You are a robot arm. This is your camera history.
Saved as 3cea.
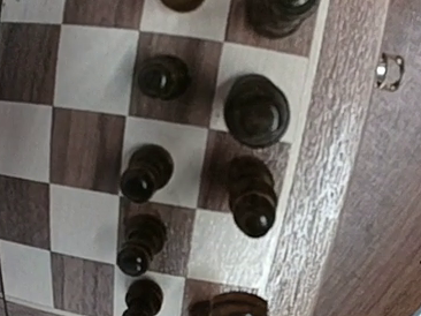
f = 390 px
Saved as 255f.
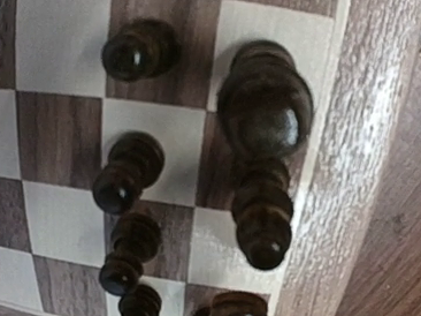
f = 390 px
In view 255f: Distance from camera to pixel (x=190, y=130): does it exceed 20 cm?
No

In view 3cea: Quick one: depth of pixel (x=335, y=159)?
Estimated at 13.6 cm.

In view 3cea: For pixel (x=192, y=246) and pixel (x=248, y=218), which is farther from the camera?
That would be pixel (x=192, y=246).

